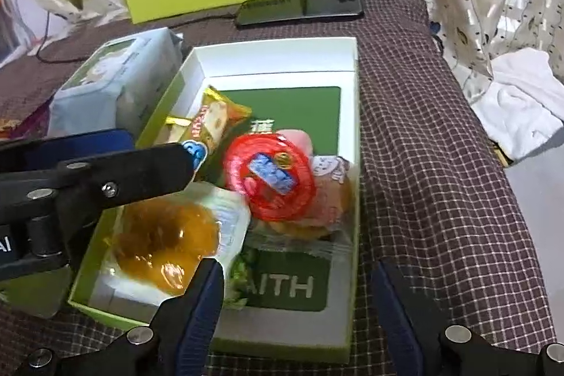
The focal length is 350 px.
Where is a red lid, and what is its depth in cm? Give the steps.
Location: (264, 167)
Edges: (236, 138), (304, 212)
Apparent span = sqrt((304 - 236)^2 + (212 - 138)^2) = 100 px
Actual span ≈ 4.8 cm
Depth = focal length * actual span / apparent span = 350 * 4.8 / 100 = 16.8 cm
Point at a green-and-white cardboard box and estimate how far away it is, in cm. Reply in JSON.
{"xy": [286, 323], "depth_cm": 16.8}
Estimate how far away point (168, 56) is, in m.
0.313
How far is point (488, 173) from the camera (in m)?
0.209
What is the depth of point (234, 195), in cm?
16.8
